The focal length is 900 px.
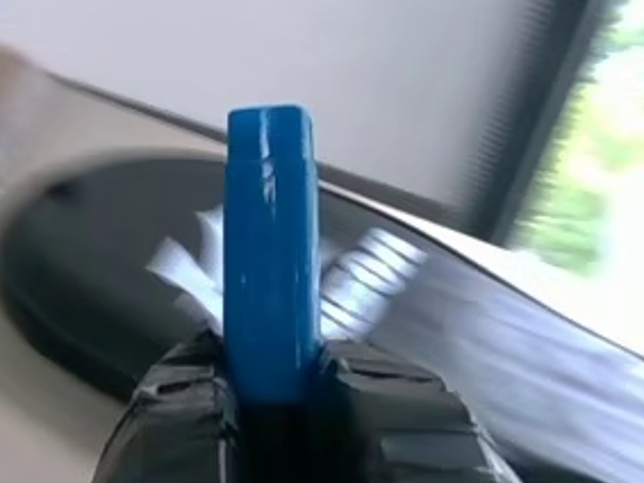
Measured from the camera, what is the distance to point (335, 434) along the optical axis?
80 millimetres

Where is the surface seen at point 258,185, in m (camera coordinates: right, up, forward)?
(-0.007, 0.006, 0.096)

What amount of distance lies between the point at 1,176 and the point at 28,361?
0.496ft

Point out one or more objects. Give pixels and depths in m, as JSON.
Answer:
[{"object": "blue-capped pen", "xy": [271, 267], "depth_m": 0.093}]

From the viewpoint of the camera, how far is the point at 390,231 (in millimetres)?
450

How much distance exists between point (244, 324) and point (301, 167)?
1.9 cm

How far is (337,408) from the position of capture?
0.082 meters

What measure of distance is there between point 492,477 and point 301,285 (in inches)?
1.22

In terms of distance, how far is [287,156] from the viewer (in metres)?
0.098

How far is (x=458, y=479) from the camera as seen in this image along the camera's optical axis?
0.068 meters

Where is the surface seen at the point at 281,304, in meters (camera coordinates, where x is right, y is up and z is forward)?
(-0.004, -0.006, 0.092)

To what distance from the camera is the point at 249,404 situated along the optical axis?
89mm

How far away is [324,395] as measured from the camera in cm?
8.7

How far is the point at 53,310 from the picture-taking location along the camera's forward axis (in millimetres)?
345
